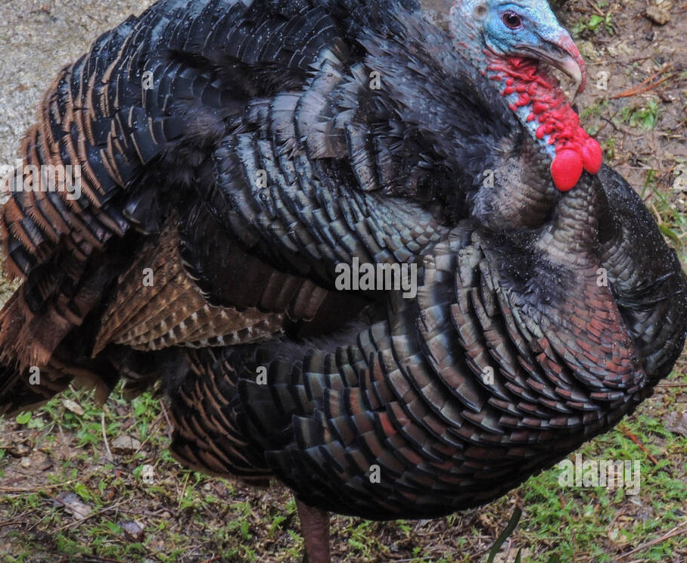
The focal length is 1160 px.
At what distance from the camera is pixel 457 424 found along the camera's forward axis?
120 inches

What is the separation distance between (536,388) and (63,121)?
1.62 m

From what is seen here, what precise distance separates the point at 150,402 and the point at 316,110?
211 cm

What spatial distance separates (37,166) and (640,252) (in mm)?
1813

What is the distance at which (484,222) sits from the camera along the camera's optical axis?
124 inches

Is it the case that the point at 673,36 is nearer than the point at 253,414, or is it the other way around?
the point at 253,414

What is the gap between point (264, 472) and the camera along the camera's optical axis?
351cm

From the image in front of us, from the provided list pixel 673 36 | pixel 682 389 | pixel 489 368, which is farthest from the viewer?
pixel 673 36

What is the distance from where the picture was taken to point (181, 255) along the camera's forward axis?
337 cm

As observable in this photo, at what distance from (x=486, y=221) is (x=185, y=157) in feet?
2.86

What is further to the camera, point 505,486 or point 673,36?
point 673,36

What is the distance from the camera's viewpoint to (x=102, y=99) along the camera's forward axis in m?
3.43

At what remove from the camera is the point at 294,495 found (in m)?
3.63

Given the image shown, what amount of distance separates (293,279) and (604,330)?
2.86ft

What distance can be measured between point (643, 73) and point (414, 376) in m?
3.64

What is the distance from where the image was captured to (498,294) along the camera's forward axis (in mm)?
3048

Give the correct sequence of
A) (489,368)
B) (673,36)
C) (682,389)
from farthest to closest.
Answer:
1. (673,36)
2. (682,389)
3. (489,368)

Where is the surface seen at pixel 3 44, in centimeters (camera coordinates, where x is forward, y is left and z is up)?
(519, 150, 105)

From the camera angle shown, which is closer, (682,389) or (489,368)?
(489,368)

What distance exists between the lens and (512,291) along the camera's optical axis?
10.1 ft

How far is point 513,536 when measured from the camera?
4368 millimetres

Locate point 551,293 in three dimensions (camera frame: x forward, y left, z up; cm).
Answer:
(312, -56, -3)

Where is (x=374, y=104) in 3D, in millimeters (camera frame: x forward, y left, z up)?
(3231, -86, 493)
